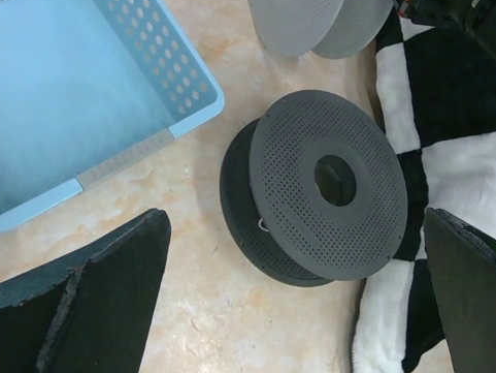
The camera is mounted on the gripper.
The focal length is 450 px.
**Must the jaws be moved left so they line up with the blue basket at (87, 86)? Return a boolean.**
True

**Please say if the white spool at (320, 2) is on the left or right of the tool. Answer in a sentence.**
In the photo, the white spool at (320, 2) is found to the right of the gripper.

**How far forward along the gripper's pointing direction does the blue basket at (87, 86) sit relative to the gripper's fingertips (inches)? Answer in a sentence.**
Looking down the gripper's axis, the fingertips are behind the blue basket at (87, 86) by 9.1 inches.

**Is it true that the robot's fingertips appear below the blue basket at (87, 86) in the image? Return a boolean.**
True.

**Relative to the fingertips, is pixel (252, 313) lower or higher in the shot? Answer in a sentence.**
Pixel (252, 313) is lower in the shot.

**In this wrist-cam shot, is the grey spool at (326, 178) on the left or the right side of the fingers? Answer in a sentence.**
With the gripper as reference, the grey spool at (326, 178) sits to the right.

